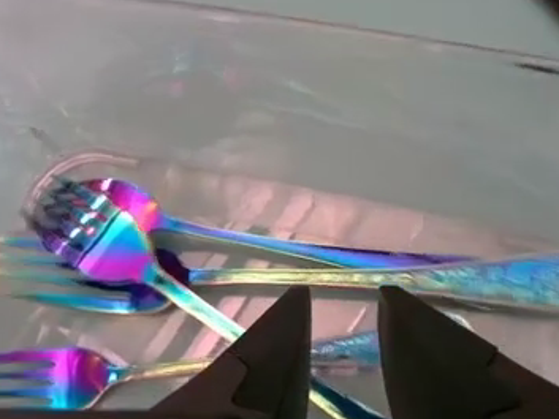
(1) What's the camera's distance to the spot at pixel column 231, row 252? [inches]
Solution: The depth is 7.7 inches.
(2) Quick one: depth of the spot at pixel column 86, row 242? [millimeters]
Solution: The spot at pixel column 86, row 242 sits about 187 millimeters away.
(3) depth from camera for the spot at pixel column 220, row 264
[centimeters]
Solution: The depth is 19.4 centimeters.
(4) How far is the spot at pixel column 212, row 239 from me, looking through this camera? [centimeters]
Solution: It's roughly 19.7 centimeters from the lens.
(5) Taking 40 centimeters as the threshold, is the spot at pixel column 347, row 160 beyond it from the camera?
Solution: no
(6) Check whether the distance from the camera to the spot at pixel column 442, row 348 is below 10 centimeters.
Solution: yes
